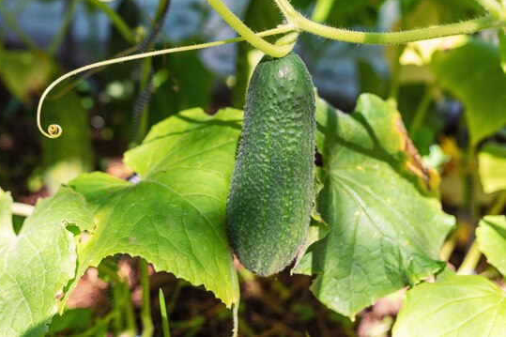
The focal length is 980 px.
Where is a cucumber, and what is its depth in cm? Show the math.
Pixel: (273, 168)
Endpoints: (262, 275), (286, 55)
Size in the image = sqrt((286 - 262)^2 + (275 - 55)^2) = 221 px
True size: about 11.0 cm
Distance from the camera = focal length * true size / size in the image = 980 * 11.0 / 221 = 48.8 cm
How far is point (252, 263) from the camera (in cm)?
51.6
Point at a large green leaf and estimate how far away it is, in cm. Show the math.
Pixel: (373, 209)
Endpoints: (371, 95), (371, 303)
Size in the image = 303 - 95 = 208 px
True size: about 12.0 cm
Distance from the camera = focal length * true size / size in the image = 980 * 12.0 / 208 = 56.5 cm
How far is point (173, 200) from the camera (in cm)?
52.2
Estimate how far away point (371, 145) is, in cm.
59.4
